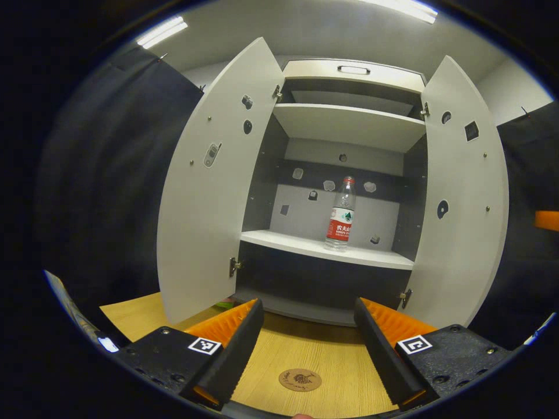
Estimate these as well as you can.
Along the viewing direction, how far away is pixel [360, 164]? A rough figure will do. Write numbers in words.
twenty-six inches
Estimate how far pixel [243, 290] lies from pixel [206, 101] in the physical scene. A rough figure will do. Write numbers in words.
twenty-two inches
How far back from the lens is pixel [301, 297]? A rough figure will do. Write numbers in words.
twenty-one inches
